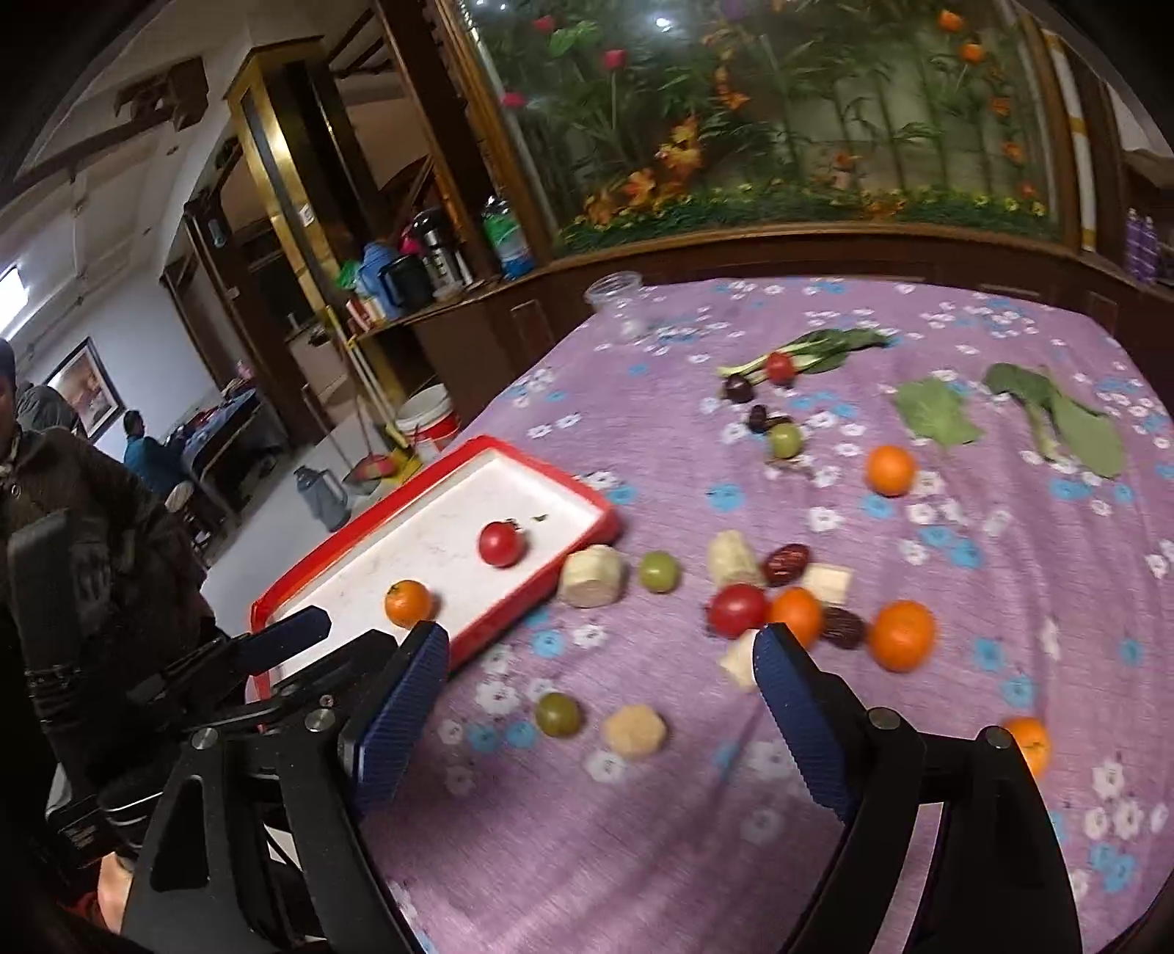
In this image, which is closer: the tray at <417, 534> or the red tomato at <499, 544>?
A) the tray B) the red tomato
B

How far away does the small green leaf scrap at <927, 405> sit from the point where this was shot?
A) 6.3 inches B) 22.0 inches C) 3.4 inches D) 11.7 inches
D

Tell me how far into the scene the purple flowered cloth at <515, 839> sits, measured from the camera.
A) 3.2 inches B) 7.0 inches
B

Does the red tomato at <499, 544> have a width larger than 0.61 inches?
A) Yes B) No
A

